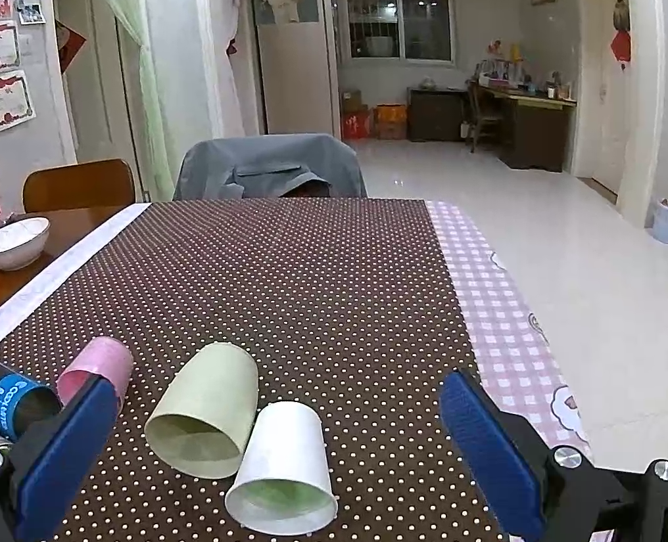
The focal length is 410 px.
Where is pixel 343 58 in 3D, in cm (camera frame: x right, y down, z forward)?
(18.6, -261.8, 453.9)

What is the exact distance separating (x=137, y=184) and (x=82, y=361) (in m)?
2.397

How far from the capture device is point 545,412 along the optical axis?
0.339m

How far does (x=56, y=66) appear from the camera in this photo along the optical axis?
1.236 m

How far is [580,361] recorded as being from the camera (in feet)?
4.502

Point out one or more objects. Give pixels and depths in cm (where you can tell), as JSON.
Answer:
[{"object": "pale green cup", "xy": [208, 416], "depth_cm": 26.2}, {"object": "white cup", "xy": [286, 466], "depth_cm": 23.5}, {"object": "pink cup", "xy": [98, 368]}, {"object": "black-and-blue cup", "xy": [13, 391], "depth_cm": 26.7}]

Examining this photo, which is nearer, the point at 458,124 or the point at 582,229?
the point at 582,229

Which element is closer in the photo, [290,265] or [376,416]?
[376,416]

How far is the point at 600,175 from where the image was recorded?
10.715 ft

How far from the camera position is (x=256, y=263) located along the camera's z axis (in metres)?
0.604

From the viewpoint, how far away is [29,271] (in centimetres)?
58.9

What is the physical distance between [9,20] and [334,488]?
1711 millimetres

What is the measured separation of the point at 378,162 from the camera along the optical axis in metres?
3.753

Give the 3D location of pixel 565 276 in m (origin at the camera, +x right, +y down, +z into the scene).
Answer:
(1.239, 0.037, 1.915)

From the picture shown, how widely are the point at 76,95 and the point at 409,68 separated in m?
3.890

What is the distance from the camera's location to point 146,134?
7.173ft

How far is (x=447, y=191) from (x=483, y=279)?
2638 millimetres
